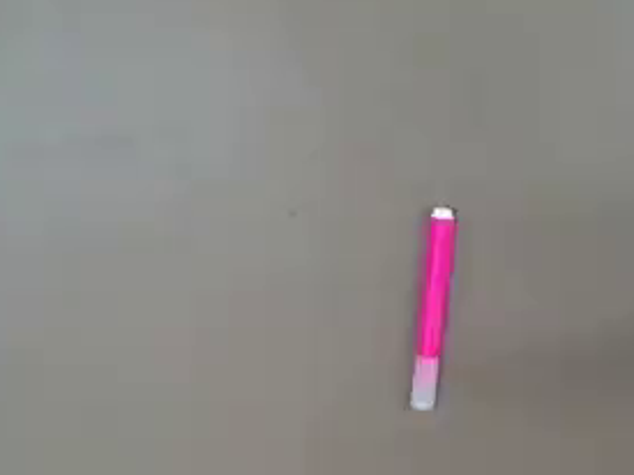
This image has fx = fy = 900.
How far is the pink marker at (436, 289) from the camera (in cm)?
58.1
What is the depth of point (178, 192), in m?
0.572
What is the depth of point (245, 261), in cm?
58.1
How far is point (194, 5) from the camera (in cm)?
55.0
